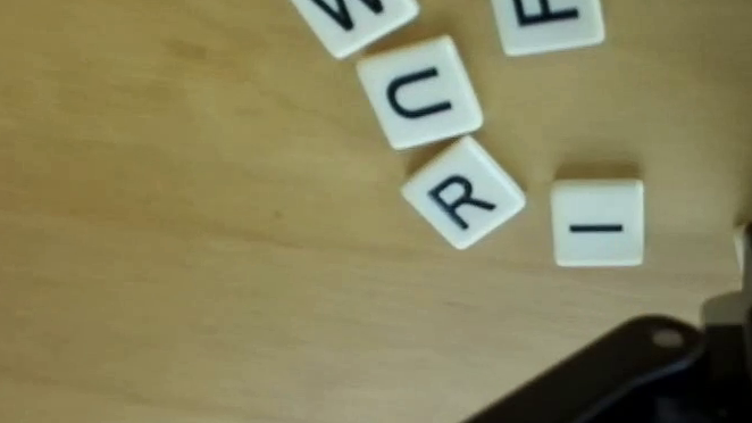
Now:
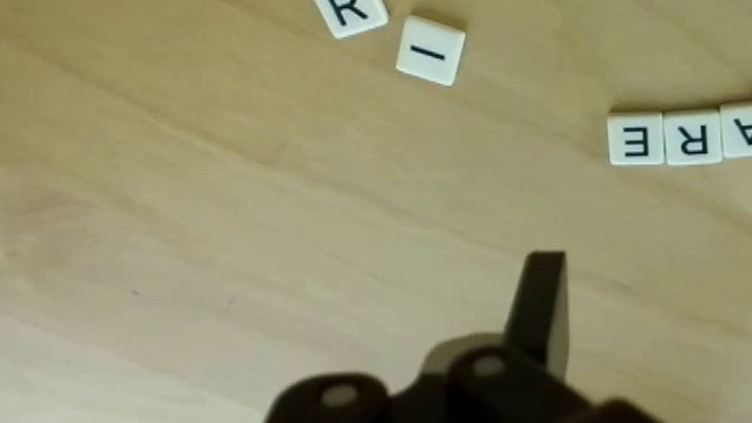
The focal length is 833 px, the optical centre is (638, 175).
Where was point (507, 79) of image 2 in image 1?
[722, 226]
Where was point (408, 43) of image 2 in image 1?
[564, 224]
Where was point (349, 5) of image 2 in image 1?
[464, 198]
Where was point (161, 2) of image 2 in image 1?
[216, 276]
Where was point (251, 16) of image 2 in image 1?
[338, 255]
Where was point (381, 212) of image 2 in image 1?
out of view
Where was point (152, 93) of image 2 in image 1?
[246, 396]
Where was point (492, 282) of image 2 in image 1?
out of view
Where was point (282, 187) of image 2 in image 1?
out of view
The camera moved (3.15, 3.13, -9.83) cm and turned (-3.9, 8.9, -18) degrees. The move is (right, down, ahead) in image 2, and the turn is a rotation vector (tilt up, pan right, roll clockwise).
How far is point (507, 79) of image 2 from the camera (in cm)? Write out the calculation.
Same point in image 1: (722, 226)
Lens distortion: small
Corrected for the turn = (722, 226) rotated by (3.9, -8.9, 18) degrees = (583, 173)
Parallax in y = 173 − 79 = 94 px
Pixels from centre = 173 − 175 = -2 px
Depth = (focal length × move down − pixels from centre × move ahead) ÷ parallax = (833 × 3.13 − (-2) × (-9.83)) ÷ 94 = (2607.29 − 19.66) ÷ 94 = 2587.63 ÷ 94 = 27.5 cm
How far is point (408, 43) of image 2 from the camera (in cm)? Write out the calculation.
Same point in image 1: (564, 224)
Lens distortion: small
Corrected for the turn = (564, 224) rotated by (3.9, -8.9, 18) degrees = (430, 122)
Parallax in y = 122 − 43 = 79 px
Pixels from centre = 122 − 175 = -53 px
Depth = (focal length × move down − pixels from centre × move ahead) ÷ parallax = (833 × 3.13 − (-53) × (-9.83)) ÷ 79 = (2607.29 − 520.99) ÷ 79 = 2086.3 ÷ 79 = 26.4 cm
